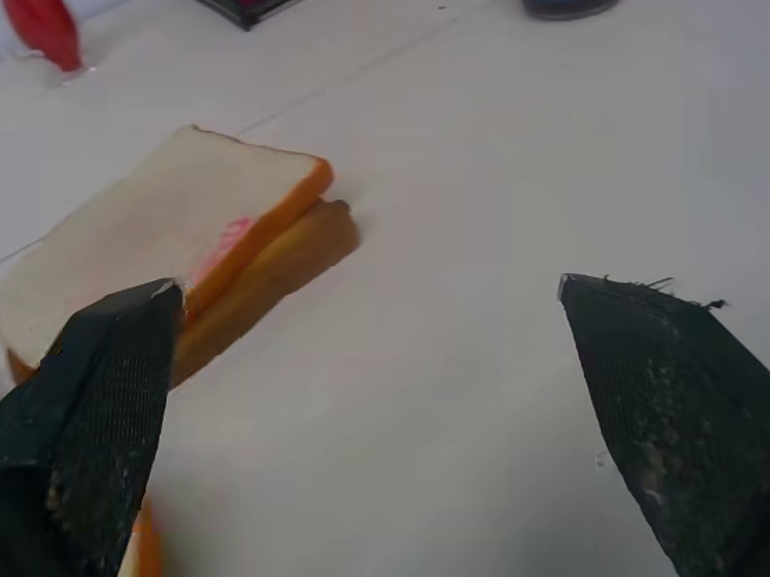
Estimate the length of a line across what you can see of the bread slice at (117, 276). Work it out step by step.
Actual size ≈ 13.3 cm
Endpoints: (17, 355), (280, 151)
Size in the image = √((280 − 17)² + (355 − 151)²) = 333 px
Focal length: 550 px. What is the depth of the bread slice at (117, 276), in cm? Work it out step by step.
Distance from the camera = focal length × actual size / size in the image = 550 × 13.3 / 333 = 22.0 cm
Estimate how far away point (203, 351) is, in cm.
21.0
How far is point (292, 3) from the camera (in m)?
0.46
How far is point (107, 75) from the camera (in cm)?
46.2
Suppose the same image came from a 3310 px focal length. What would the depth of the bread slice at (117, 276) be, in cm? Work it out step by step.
Distance from the camera = focal length × actual size / size in the image = 3310 × 13.3 / 333 = 132.2 cm
